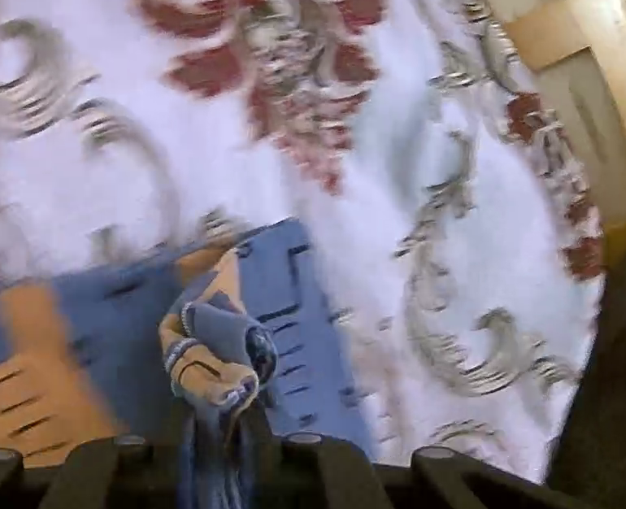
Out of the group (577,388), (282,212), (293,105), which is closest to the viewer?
(282,212)

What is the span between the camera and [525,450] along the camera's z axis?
0.319m

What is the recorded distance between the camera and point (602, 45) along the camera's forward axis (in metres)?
0.434

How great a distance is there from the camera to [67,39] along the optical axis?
0.678 ft

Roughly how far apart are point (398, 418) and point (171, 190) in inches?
6.80

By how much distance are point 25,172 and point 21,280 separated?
0.127 feet

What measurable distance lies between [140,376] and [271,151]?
120mm

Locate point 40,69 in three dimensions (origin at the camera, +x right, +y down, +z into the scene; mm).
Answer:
(-96, -68, 195)

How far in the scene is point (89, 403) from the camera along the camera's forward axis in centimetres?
17.5

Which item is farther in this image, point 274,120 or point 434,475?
point 274,120

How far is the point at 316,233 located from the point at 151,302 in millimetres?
104

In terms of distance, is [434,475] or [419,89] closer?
[434,475]

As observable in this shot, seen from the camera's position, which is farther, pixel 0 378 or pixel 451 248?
pixel 451 248

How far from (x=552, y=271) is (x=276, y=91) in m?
0.195

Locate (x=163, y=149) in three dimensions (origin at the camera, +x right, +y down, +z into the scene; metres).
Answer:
(-0.058, -0.042, 0.230)

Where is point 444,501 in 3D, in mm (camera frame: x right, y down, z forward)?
(20, 35, 80)

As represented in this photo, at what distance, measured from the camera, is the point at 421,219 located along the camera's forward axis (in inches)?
13.56

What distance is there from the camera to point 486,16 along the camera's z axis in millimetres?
428

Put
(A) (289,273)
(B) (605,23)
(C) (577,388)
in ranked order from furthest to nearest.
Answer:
(B) (605,23) → (C) (577,388) → (A) (289,273)

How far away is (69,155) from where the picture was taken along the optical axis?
200 mm

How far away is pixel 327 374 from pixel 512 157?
0.652 ft

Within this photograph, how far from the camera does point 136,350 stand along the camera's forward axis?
194 millimetres

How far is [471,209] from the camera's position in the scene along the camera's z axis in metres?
0.345
